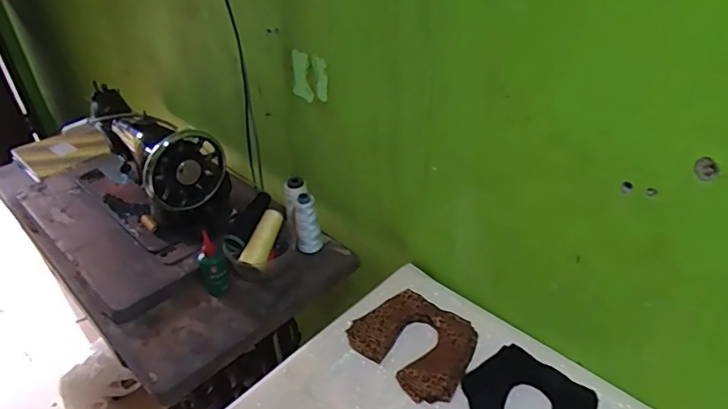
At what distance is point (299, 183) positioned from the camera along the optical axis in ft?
2.925

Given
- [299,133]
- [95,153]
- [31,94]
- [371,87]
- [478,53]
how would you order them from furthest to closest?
[31,94], [95,153], [299,133], [371,87], [478,53]

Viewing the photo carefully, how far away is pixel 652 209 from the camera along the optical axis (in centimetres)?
52.9

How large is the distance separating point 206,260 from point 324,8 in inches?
17.04

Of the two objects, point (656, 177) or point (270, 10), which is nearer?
point (656, 177)

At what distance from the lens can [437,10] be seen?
0.606 meters

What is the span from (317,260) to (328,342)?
0.190 meters

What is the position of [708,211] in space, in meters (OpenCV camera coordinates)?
(0.332, 0.007, 0.489)

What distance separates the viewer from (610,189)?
0.555 m

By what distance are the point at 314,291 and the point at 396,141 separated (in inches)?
11.44

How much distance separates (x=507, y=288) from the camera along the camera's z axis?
740 millimetres

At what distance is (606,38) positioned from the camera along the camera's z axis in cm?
48.9

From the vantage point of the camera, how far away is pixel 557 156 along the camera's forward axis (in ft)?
1.923

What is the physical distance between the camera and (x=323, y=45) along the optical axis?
0.790 m

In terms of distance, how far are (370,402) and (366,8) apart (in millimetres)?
532

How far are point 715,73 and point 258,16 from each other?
678 millimetres

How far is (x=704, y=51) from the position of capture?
0.434 metres

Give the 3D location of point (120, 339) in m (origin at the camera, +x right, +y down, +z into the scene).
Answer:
(-0.372, 0.206, 0.774)

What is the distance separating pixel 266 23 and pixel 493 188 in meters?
0.477

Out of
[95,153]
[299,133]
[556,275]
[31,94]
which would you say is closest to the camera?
[556,275]

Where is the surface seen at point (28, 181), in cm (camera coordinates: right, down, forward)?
(-75.3, -5.2, 113.2)

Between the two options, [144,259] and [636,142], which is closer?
[636,142]
